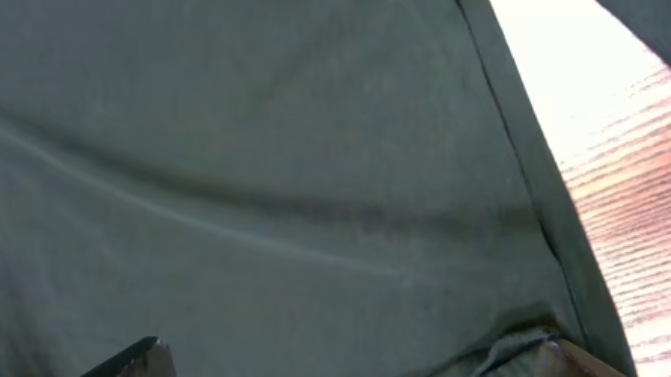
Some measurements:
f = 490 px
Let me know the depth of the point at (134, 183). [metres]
0.321 metres
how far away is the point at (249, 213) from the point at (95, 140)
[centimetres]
12.9 centimetres
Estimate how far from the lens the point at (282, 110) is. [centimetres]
25.8 centimetres
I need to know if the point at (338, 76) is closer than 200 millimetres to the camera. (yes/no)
no
